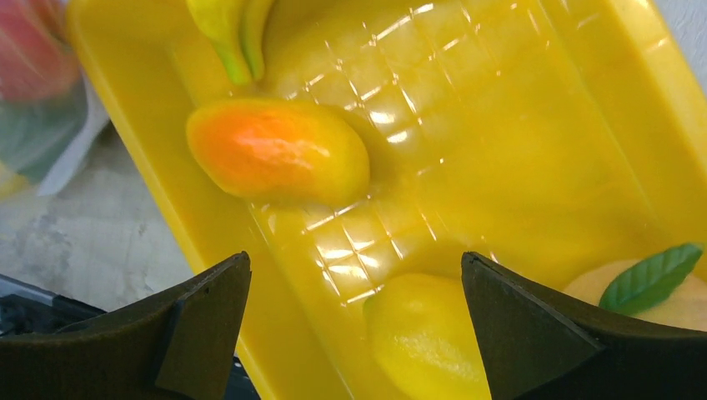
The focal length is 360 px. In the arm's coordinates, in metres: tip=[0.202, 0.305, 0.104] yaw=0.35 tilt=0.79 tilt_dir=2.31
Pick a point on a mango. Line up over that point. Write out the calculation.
Mango: pixel (278, 150)
Going straight down, the gripper lands at: (406, 233)
Offset right in the picture ≈ -0.055 m
Offset up in the picture ≈ 0.050 m
Picture right, in the arm's axes = (cos(yaw), sin(yaw)) = (cos(0.35), sin(0.35)) = (0.939, 0.343)
Picture up, in the arm's axes = (-sin(yaw), cos(yaw)) = (-0.343, 0.939)
Move = offset right · picture right + offset up · picture up = -0.055 · (0.939, 0.343) + 0.050 · (-0.343, 0.939) = (-0.069, 0.028) m
Goal = tip + move = (0.202, 0.305) + (-0.069, 0.028) = (0.133, 0.333) m
Length of the move = √((-0.069)² + 0.028²) = 0.074 m
Lined up to begin with (within 0.02 m)? 0.074 ≥ 0.02, so no
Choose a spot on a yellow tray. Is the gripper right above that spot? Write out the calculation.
Yellow tray: pixel (523, 102)
Going straight down, the gripper lands at: (406, 233)
Offset right in the picture ≈ 0.065 m
Offset up in the picture ≈ 0.077 m
Picture right, in the arm's axes = (cos(yaw), sin(yaw)) = (cos(0.35), sin(0.35)) = (0.939, 0.343)
Picture up, in the arm's axes = (-sin(yaw), cos(yaw)) = (-0.343, 0.939)
Move = offset right · picture right + offset up · picture up = 0.065 · (0.939, 0.343) + 0.077 · (-0.343, 0.939) = (0.035, 0.095) m
Goal = tip + move = (0.202, 0.305) + (0.035, 0.095) = (0.237, 0.400) m
Length of the move = √(0.035² + 0.095²) = 0.101 m
Lined up (within 0.02 m)? 0.101 ≥ 0.02, so no
